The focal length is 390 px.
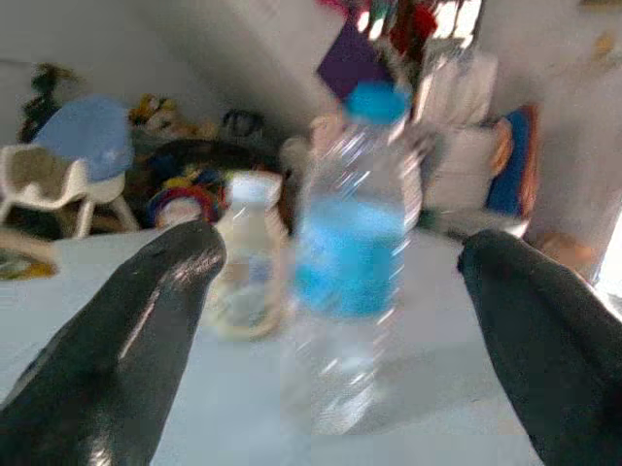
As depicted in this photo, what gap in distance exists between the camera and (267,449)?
0.23 m

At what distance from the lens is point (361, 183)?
0.21 metres

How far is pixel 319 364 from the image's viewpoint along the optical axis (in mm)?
229

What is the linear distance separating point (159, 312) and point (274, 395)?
22.9 cm

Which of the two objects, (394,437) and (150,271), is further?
(394,437)

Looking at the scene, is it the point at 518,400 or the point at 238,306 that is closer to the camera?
the point at 518,400

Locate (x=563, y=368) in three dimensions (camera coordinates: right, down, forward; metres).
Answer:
(0.042, 0.023, 0.065)

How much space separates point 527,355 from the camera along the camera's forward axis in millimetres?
73

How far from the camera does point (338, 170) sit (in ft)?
0.69

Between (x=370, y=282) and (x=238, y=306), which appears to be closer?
(x=370, y=282)

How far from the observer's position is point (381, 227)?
0.678 feet

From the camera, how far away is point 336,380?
0.23 m

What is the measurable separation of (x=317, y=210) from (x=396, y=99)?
0.243 feet

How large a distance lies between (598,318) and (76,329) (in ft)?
0.27

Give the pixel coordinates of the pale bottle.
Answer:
(246,257)

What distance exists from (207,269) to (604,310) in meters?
0.07

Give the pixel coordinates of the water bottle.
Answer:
[351, 261]

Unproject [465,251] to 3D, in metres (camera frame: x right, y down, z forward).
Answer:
(0.040, 0.006, 0.101)

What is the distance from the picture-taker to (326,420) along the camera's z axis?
0.24 meters
